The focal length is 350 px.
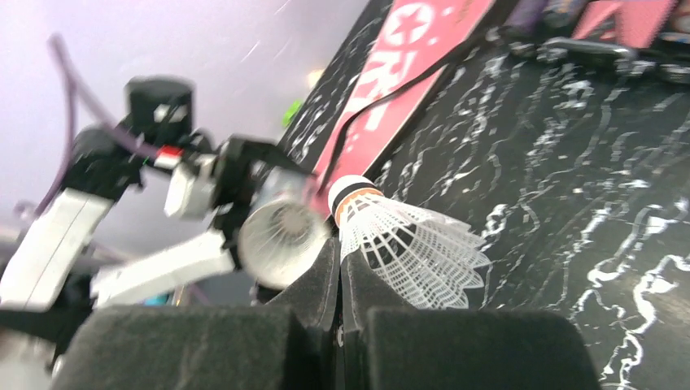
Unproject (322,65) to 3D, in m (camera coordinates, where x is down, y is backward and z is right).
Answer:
(-0.337, -0.887, -0.058)

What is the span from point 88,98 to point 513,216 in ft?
2.42

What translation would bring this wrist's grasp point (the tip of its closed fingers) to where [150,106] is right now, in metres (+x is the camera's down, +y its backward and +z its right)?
(-0.122, -0.237, -0.214)

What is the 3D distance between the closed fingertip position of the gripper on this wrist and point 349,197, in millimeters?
29

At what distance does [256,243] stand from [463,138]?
391 millimetres

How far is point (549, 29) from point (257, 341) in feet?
1.93

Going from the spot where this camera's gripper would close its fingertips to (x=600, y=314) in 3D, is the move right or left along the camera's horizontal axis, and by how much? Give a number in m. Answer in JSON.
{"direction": "right", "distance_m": 0.267}

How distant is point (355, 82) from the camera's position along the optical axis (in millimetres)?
735

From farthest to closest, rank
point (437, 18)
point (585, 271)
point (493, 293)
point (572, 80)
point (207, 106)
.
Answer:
point (207, 106), point (437, 18), point (572, 80), point (493, 293), point (585, 271)

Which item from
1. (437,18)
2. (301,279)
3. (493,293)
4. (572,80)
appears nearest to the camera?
(301,279)

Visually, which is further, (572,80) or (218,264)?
(218,264)

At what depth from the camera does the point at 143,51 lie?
0.65 m

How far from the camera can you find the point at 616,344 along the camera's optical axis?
347mm

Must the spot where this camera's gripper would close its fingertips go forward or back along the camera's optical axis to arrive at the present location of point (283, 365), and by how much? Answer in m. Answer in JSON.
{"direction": "back", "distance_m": 0.114}

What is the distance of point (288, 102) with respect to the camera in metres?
0.88

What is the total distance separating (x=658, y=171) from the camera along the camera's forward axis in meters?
0.37

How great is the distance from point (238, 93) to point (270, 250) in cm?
63.0

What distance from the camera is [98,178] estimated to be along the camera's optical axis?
392mm

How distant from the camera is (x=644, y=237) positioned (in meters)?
0.36

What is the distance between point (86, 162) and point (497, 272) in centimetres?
49.4

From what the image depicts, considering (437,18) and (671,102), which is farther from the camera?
(437,18)

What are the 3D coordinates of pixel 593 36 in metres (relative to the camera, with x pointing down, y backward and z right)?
(-0.207, -0.444, 0.317)

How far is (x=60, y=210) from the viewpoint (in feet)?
1.30

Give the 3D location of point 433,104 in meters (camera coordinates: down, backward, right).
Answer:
(-0.159, -0.591, 0.148)

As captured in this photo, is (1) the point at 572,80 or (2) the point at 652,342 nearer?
(2) the point at 652,342

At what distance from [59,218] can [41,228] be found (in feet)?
0.08

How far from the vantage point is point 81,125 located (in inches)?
25.53
